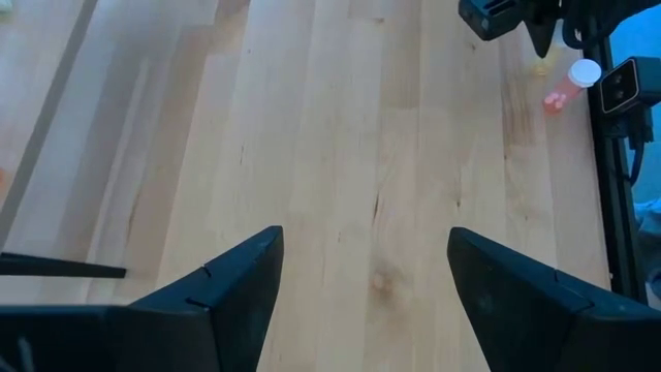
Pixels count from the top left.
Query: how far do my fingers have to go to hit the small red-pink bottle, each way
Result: Right: 9.3 inches, up: 2.0 inches, forward: 9.8 inches.
